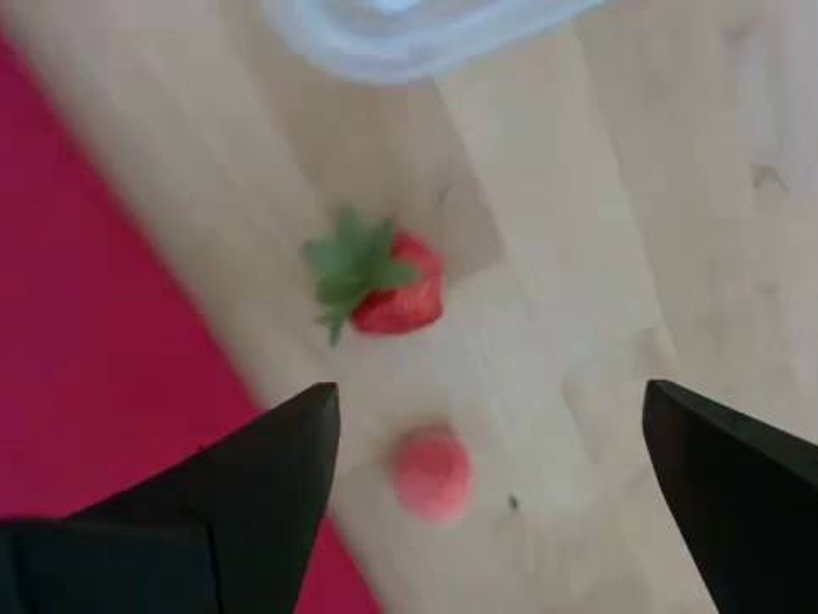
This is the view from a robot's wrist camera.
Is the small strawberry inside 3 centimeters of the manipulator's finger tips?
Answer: no
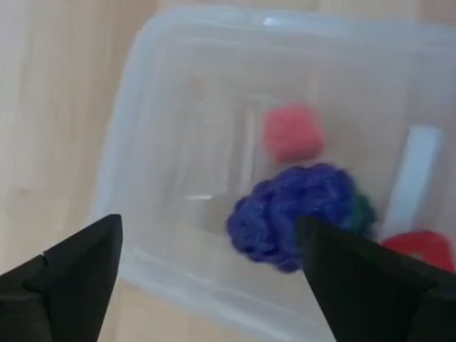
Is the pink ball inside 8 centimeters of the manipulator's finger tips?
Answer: yes
